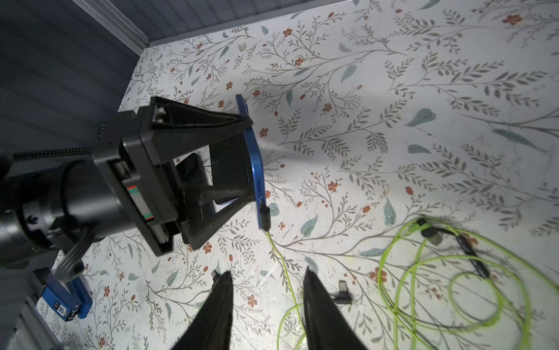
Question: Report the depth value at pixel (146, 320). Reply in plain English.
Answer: The camera is separated from pixel (146, 320) by 32.8 cm.

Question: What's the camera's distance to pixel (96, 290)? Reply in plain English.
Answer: Measured from the camera, pixel (96, 290) is 39.7 cm away.

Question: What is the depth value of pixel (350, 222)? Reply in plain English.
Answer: From the viewpoint of this photo, pixel (350, 222) is 24.3 cm away.

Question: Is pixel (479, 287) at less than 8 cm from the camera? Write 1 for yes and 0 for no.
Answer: 0

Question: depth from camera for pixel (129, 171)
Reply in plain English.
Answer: The estimated depth of pixel (129, 171) from the camera is 12.1 cm.

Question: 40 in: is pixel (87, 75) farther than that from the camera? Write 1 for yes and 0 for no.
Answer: 0

